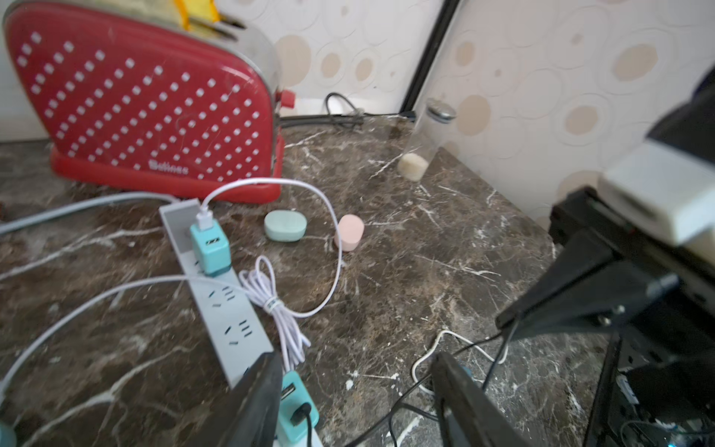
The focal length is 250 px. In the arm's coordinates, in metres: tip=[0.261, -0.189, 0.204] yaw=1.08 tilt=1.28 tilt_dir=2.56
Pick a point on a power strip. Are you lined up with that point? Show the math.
Power strip: at (239, 339)
Spot straight below the gripper: (306, 424)
Gap right in the image ≈ -0.067 m
Gap up in the image ≈ 0.068 m
Image right, in the arm's axes = (cos(yaw), sin(yaw)) = (cos(1.08), sin(1.08)) = (0.471, 0.882)
Image up, in the arm's axes = (-sin(yaw), cos(yaw)) = (-0.882, 0.471)
Move = gap right · image right + gap up · image up = -0.067 · (0.471, 0.882) + 0.068 · (-0.882, 0.471) = (-0.092, -0.027) m
Target = tip + move = (0.261, -0.189) + (-0.092, -0.027) = (0.169, -0.216) m
Distance to move = √((-0.092)² + (-0.027)²) = 0.096 m
Lined up (within 0.02 m)? 0.096 ≥ 0.02, so no
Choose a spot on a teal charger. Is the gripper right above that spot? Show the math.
Teal charger: at (209, 241)
Spot straight below the gripper: (306, 424)
Gap right in the image ≈ -0.114 m
Gap up in the image ≈ 0.135 m
Image right, in the arm's axes = (cos(yaw), sin(yaw)) = (cos(1.08), sin(1.08)) = (0.471, 0.882)
Image up, in the arm's axes = (-sin(yaw), cos(yaw)) = (-0.882, 0.471)
Move = gap right · image right + gap up · image up = -0.114 · (0.471, 0.882) + 0.135 · (-0.882, 0.471) = (-0.173, -0.037) m
Target = tip + move = (0.261, -0.189) + (-0.173, -0.037) = (0.088, -0.226) m
Distance to move = √((-0.173)² + (-0.037)²) = 0.177 m
Lined up (within 0.02 m)? 0.177 ≥ 0.02, so no
